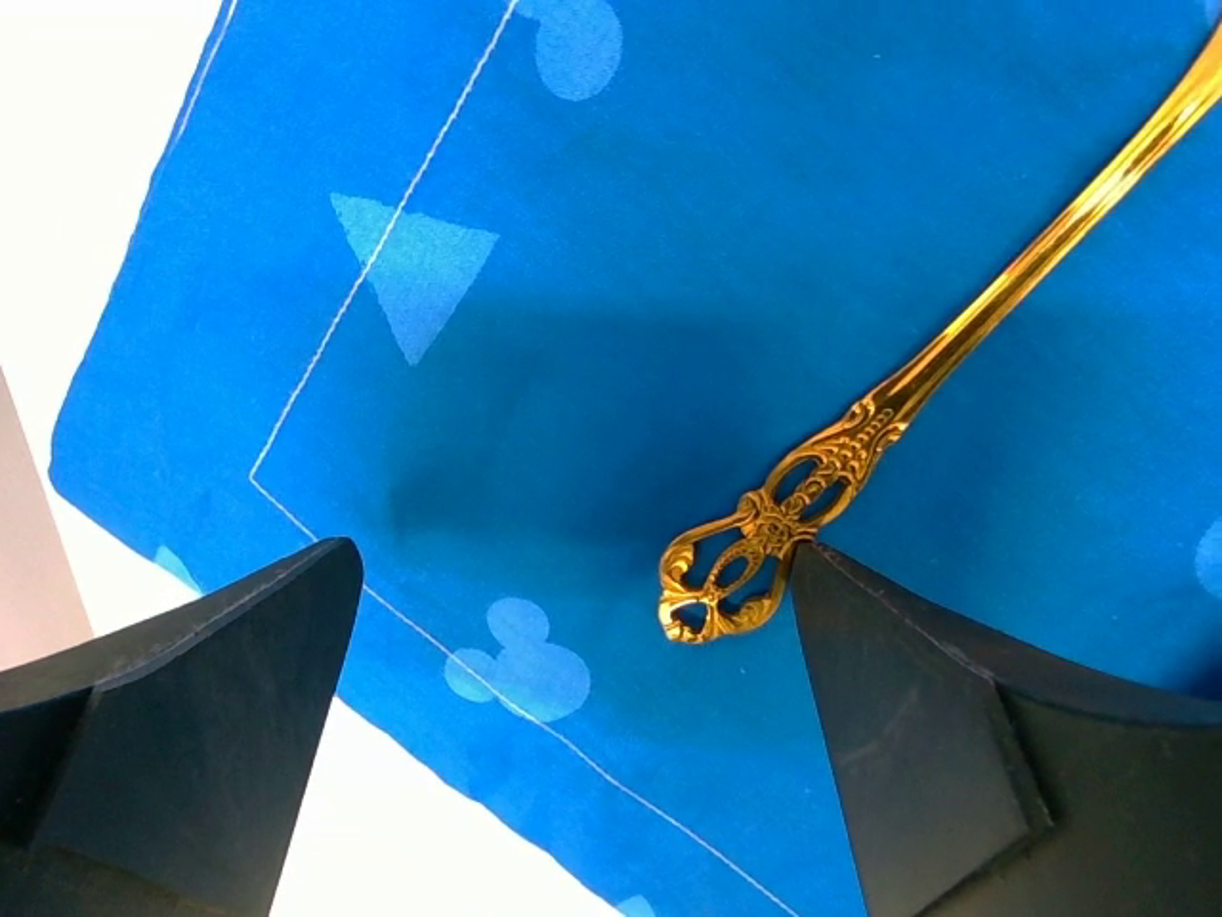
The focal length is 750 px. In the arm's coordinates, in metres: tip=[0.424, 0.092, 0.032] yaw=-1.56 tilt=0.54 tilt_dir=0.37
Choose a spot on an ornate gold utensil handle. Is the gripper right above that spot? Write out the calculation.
Ornate gold utensil handle: at (783, 514)
Spot straight below the gripper: (585, 537)
Offset right in the image ≈ 0.040 m
Offset up in the image ≈ 0.011 m
Image right, in the arm's axes = (cos(yaw), sin(yaw)) = (cos(-1.56), sin(-1.56)) = (0.011, -1.000)
Image up, in the arm's axes = (-sin(yaw), cos(yaw)) = (1.000, 0.011)
Move = offset right × image right + offset up × image up = 0.040 × (0.011, -1.000) + 0.011 × (1.000, 0.011) = (0.011, -0.040) m
Target = tip + move = (0.424, 0.092) + (0.011, -0.040) = (0.435, 0.052) m
Length of the move = √(0.011² + (-0.040)²) = 0.041 m
Lined up (within 0.02 m)? 0.041 ≥ 0.02, so no
